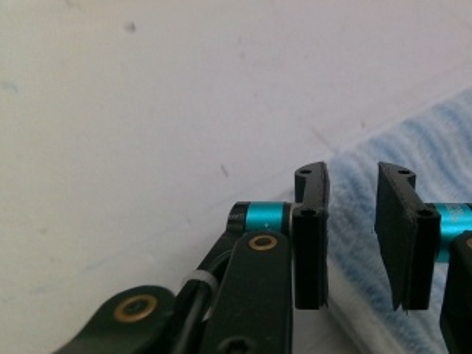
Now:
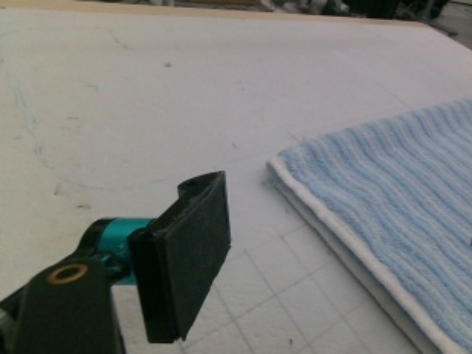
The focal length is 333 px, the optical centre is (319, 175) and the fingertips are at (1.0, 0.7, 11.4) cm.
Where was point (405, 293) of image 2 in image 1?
out of view
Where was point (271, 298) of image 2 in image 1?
out of view
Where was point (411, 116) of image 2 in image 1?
out of view
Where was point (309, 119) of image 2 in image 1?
[346, 100]
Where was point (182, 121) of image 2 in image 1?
[144, 133]
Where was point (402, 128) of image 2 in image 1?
out of view
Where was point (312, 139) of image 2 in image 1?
[349, 153]
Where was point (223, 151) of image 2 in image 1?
[206, 185]
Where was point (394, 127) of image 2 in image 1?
out of view
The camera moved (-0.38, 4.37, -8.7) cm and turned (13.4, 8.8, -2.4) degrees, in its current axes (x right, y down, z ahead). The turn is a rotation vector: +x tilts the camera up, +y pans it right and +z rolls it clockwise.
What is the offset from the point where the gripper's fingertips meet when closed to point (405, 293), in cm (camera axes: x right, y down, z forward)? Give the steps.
In image 1: out of view, so can't triangulate
Depth by eye ≈ 15.8 cm
Right of the camera = (x − centre x) × depth ÷ focal length = (405 − 319) × 15.8 ÷ 333 = 4.1 cm
Down from the camera = (y − centre y) × depth ÷ focal length = (293 − 175) × 15.8 ÷ 333 = 5.6 cm
From the fingertips = (right, down, depth) − fingertips = (4.1, 5.6, 15.8) − (1.0, 0.7, 11.4) = (3.1, 4.9, 4.4) cm
Between the fingers? no
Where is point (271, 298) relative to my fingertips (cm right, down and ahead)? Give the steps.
In image 1: out of view, so can't triangulate
Depth by eye ≈ 13.9 cm
Right of the camera = (x − centre x) × depth ÷ focal length = (271 − 319) × 13.9 ÷ 333 = -2.0 cm
Down from the camera = (y − centre y) × depth ÷ focal length = (298 − 175) × 13.9 ÷ 333 = 5.1 cm
From the fingertips = (right, down, depth) − fingertips = (-2.0, 5.1, 13.9) − (1.0, 0.7, 11.4) = (-3.0, 4.4, 2.5) cm
Between the fingers? no
